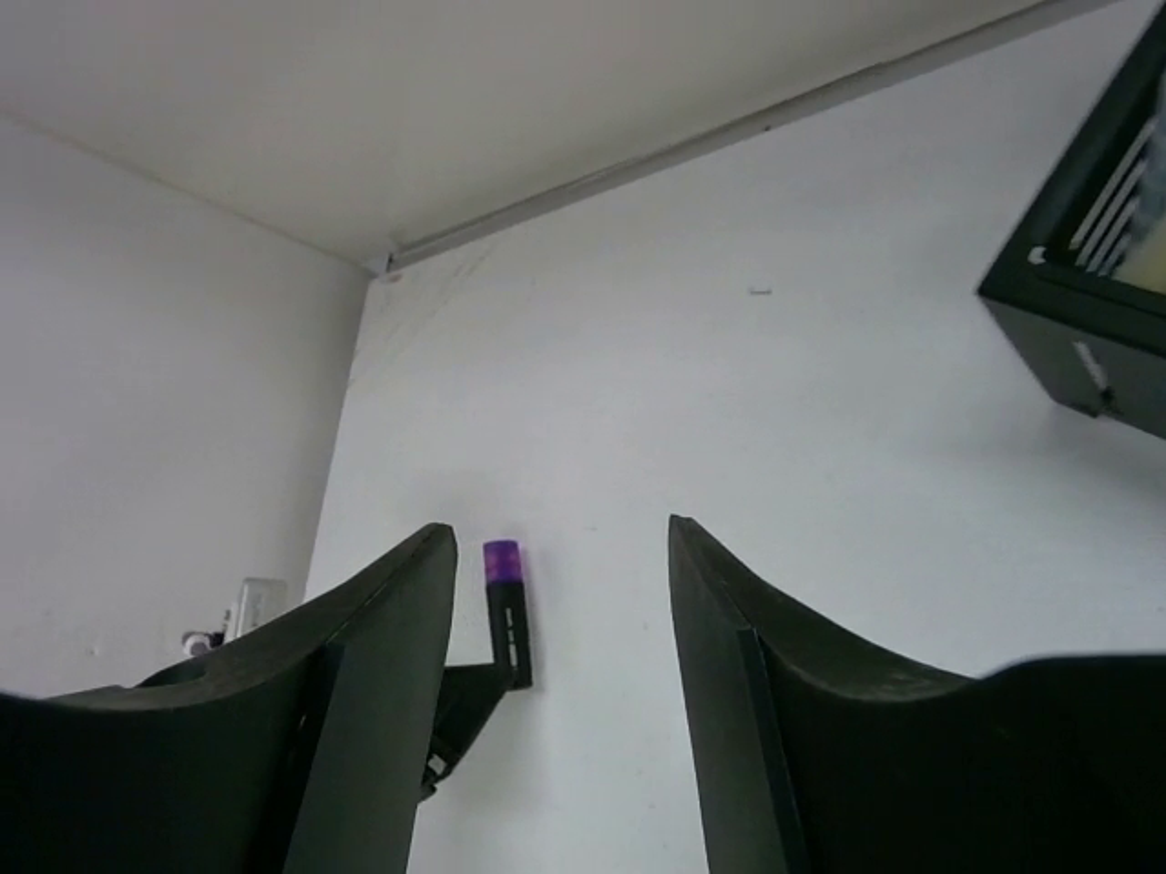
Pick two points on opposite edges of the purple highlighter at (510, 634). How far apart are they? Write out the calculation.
Real size ≈ 10.1 cm
Edge pixels: (500, 542), (516, 689)
Size in the image = √((516 − 500)² + (689 − 542)²) = 148 px
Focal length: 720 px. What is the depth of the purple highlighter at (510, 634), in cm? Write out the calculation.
Distance = focal length × real size / size in the image = 720 × 10.1 / 148 = 49.1 cm
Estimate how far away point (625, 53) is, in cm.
46.8
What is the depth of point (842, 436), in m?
0.390
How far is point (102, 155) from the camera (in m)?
0.685
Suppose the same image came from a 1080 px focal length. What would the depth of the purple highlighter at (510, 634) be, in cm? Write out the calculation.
Distance = focal length × real size / size in the image = 1080 × 10.1 / 148 = 73.7 cm
